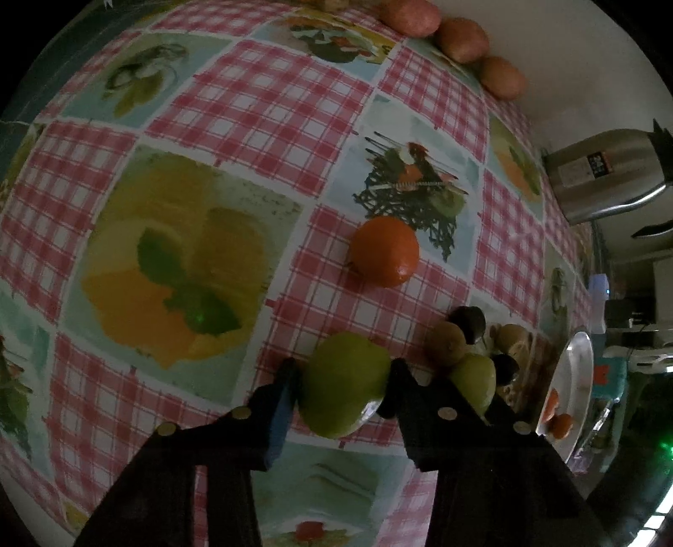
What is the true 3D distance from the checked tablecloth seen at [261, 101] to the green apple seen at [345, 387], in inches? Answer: 7.0 in.
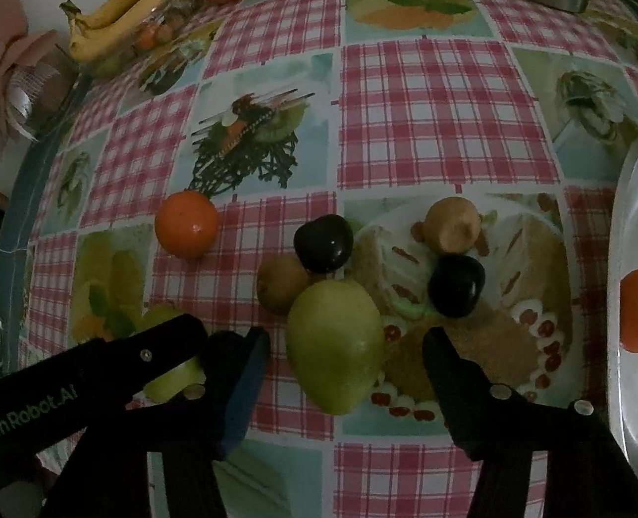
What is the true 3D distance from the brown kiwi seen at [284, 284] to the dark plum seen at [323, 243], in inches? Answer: 1.0 in.
